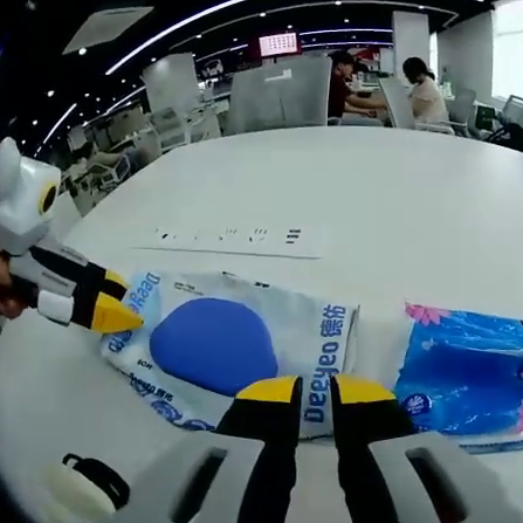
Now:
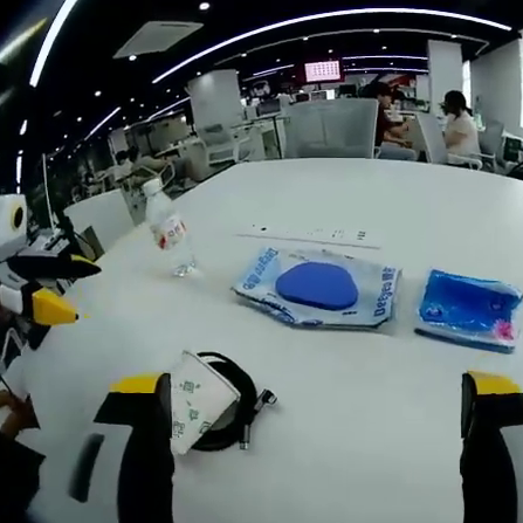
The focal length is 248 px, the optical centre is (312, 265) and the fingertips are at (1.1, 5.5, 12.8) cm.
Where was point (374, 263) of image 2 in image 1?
[308, 297]
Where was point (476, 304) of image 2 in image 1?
[493, 376]
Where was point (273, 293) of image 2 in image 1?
[147, 360]
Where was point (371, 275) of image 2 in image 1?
[301, 324]
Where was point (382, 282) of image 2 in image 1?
[320, 342]
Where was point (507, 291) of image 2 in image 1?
out of view
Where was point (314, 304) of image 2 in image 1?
[206, 386]
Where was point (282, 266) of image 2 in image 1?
[163, 306]
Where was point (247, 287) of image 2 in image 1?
[113, 347]
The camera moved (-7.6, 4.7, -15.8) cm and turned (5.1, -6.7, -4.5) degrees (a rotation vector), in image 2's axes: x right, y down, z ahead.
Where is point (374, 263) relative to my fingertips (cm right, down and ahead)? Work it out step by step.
Match in image 1: (308, 297)
Lens distortion: small
Without the rotation = (308, 297) rotated by (-5.1, 6.7, 4.5) degrees = (334, 321)
Shift in y = 321 − 263 = 58 px
Pixels from centre = 321 − 265 = 56 px
Depth = (focal length × move down − pixels from centre × move ahead) ÷ shift = (248 × 4.7 − 56 × (-15.8)) ÷ 58 = (1165.6 − (-884.8)) ÷ 58 = 2050.4 ÷ 58 = 35.4 cm
Right of the camera ≈ 9.2 cm
Down from the camera ≈ -0.3 cm
From the fingertips = (right, down, depth) − fingertips = (9.2, -0.3, 35.4) − (1.1, 5.5, 12.8) = (8.1, -5.8, 22.6) cm
If I closed now, would that point be between the fingertips? no
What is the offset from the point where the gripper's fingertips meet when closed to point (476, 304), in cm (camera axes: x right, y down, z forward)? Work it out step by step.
Match in image 1: (493, 376)
Lens distortion: too large to triangulate
Estimated depth ≈ 25.4 cm
Right of the camera ≈ 20.2 cm
Down from the camera ≈ 4.8 cm
From the fingertips = (right, down, depth) − fingertips = (20.2, 4.8, 25.4) − (1.1, 5.5, 12.8) = (19.1, -0.7, 12.6) cm
If I closed now, would that point be between the fingertips? no
